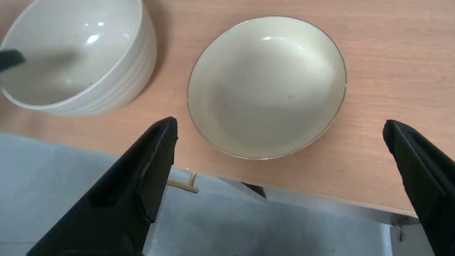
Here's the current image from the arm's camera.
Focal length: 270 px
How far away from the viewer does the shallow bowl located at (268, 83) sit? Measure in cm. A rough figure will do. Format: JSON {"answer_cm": 25}
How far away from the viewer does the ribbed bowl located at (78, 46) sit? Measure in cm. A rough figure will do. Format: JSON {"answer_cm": 29}
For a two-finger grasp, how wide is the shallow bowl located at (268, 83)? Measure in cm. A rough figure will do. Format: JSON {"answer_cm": 14}
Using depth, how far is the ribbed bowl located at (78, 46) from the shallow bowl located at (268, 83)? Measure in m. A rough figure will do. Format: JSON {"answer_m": 0.21}
